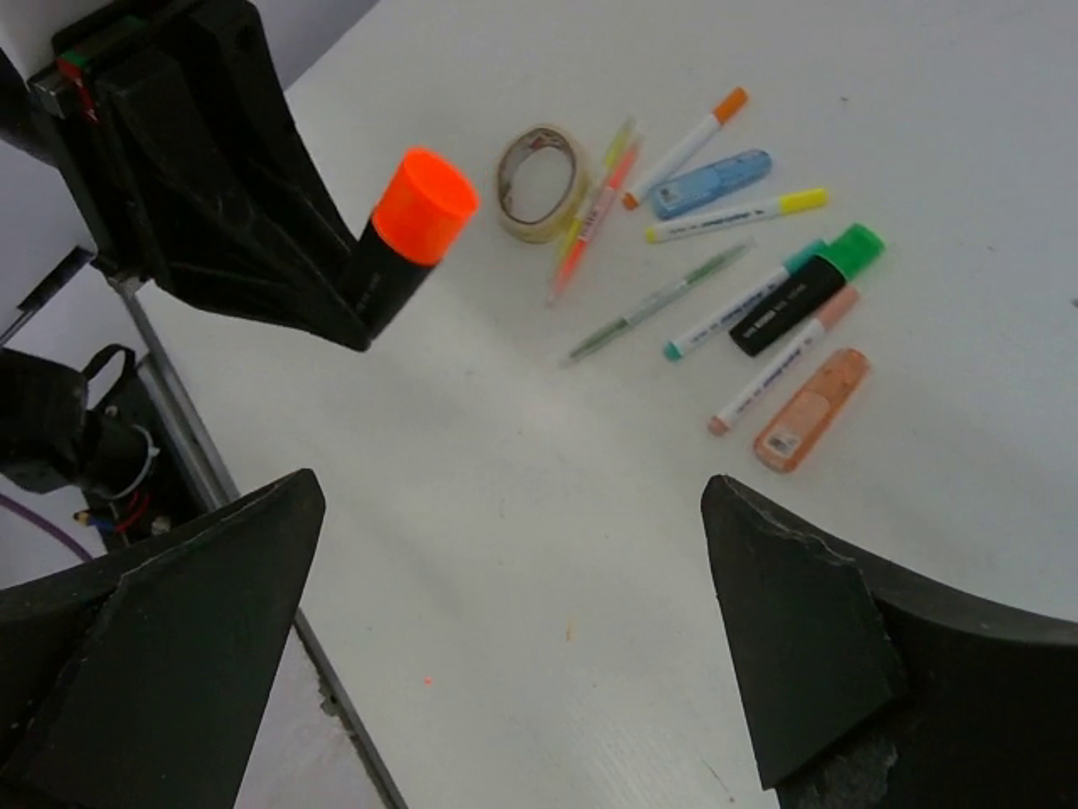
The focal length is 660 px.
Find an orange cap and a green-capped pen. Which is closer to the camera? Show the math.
Orange cap: at (428, 203), depth ≈ 19.9 cm
Green-capped pen: at (657, 302), depth ≈ 45.0 cm
Comparison: 19.9 < 45.0
Answer: orange cap
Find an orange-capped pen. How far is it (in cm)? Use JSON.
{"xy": [615, 177], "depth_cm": 50.6}
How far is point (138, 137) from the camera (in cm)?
20.0
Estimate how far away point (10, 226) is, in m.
0.68
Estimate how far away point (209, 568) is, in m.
0.10
